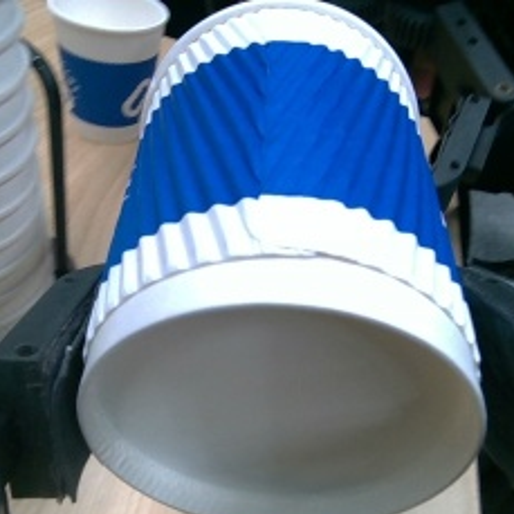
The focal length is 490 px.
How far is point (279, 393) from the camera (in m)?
0.069
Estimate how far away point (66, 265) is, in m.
0.256
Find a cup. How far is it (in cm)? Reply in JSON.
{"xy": [279, 398], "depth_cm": 7.0}
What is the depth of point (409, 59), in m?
0.199
